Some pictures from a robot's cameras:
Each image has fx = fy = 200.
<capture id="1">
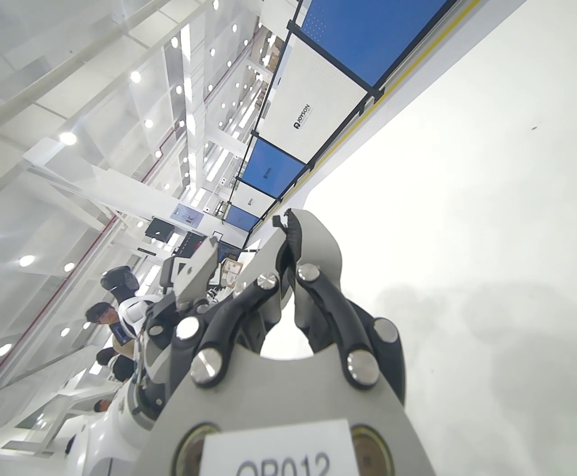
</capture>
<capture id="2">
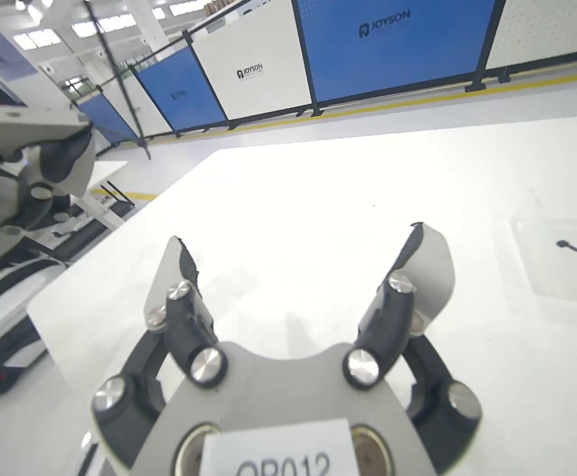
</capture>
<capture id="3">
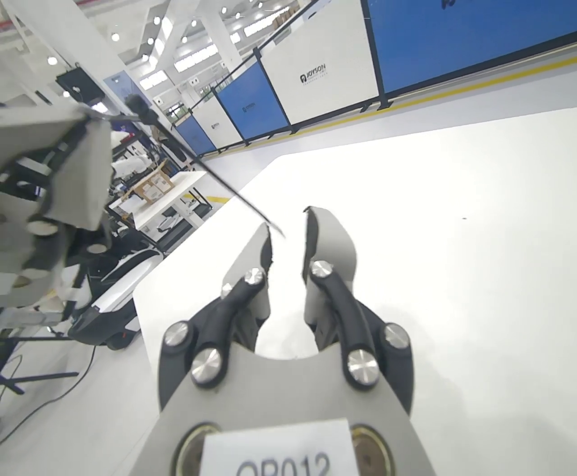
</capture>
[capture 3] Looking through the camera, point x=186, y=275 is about 0.420 meters away.
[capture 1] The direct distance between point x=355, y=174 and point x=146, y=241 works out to 5.322 meters.
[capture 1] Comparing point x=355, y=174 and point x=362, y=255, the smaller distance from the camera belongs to point x=362, y=255.
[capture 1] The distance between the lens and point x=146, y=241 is 4.411 meters.
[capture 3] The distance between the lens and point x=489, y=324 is 0.162 meters.
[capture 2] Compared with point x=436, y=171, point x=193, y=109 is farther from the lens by 2.270 meters.
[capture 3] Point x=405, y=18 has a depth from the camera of 1.460 meters.
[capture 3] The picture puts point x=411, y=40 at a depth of 1.530 meters.
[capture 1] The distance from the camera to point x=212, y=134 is 5.265 meters.
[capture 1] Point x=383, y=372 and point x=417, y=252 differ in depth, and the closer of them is point x=383, y=372.
